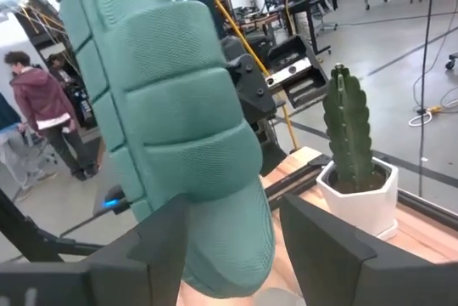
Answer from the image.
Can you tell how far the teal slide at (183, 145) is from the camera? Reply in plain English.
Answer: Close to 0.110 metres.
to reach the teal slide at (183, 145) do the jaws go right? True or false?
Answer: false
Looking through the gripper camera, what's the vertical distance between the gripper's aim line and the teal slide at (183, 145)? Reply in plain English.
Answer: Roughly 0.020 metres up.
